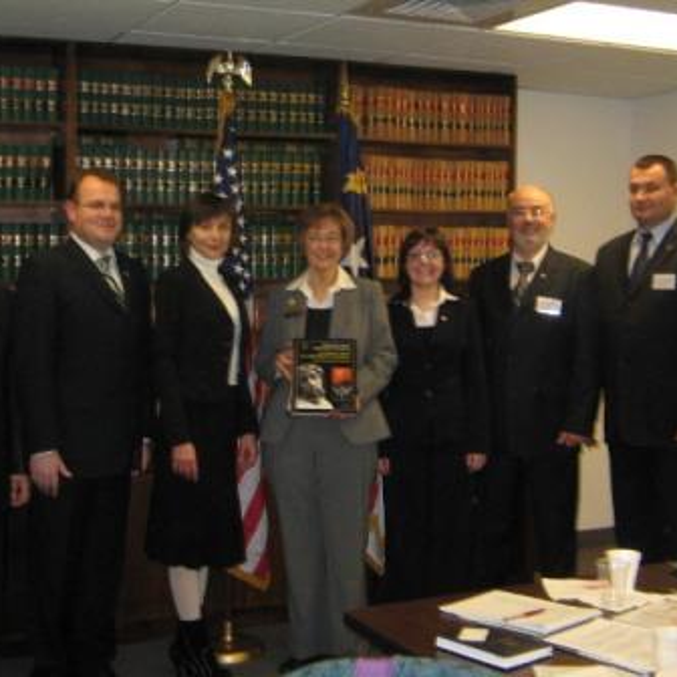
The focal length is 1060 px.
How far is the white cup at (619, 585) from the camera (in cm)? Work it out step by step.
Edge pixels: (617, 555), (620, 609)
Physical size across the view: about 12.1 cm
Apparent size = sqrt((620 - 617)^2 + (609 - 555)^2) = 54 px
Depth = focal length * physical size / apparent size = 1060 * 12.1 / 54 = 237.5 cm
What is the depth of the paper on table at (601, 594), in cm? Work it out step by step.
Edge pixels: (541, 579), (655, 600)
Physical size across the view: about 26.3 cm
Apparent size = sqrt((655 - 541)^2 + (600 - 579)^2) = 116 px
Depth = focal length * physical size / apparent size = 1060 * 26.3 / 116 = 240.3 cm
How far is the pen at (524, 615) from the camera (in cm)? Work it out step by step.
Edge pixels: (505, 620), (544, 609)
Physical size across the view: about 8.6 cm
Apparent size = sqrt((544 - 505)^2 + (620 - 609)^2) = 41 px
Depth = focal length * physical size / apparent size = 1060 * 8.6 / 41 = 222.3 cm
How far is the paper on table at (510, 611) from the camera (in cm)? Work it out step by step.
Edge pixels: (439, 607), (599, 615)
Physical size across the view: about 34.3 cm
Apparent size = sqrt((599 - 439)^2 + (615 - 607)^2) = 160 px
Depth = focal length * physical size / apparent size = 1060 * 34.3 / 160 = 227.2 cm
